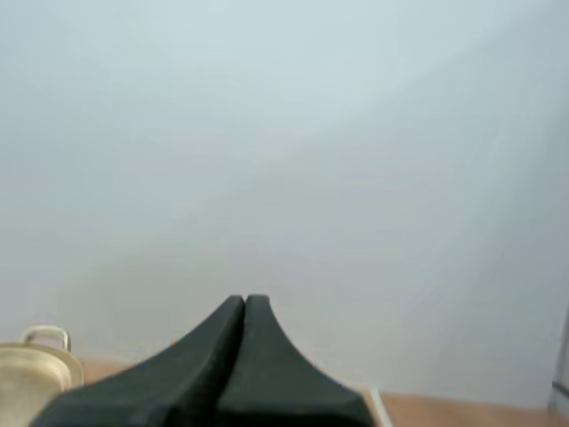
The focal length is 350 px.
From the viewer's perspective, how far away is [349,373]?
0.489m

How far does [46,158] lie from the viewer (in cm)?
46.2

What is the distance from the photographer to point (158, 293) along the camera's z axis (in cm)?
48.0

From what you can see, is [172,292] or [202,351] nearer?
[202,351]

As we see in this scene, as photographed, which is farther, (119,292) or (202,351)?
(119,292)

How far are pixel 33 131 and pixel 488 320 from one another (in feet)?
2.232

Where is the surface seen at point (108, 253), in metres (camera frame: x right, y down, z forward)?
(-0.247, 0.051, 0.475)

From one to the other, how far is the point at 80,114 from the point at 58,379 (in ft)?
1.066

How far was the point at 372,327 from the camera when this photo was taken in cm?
48.4

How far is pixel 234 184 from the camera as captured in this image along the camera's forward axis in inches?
18.40

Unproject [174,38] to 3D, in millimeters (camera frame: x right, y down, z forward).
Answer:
(-147, -234, 448)

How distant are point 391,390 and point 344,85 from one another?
1.411ft

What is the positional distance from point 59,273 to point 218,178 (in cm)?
26.1

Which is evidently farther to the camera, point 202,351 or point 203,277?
point 203,277

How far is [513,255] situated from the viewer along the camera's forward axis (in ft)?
1.564

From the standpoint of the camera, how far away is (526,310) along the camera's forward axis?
19.02 inches

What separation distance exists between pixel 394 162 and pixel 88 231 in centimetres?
42.9

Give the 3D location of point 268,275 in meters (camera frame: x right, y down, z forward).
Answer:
(-0.026, 0.081, 0.478)

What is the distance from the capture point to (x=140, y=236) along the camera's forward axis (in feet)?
1.551

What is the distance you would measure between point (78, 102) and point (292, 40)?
0.296m

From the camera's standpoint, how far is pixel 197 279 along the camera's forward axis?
0.478 m
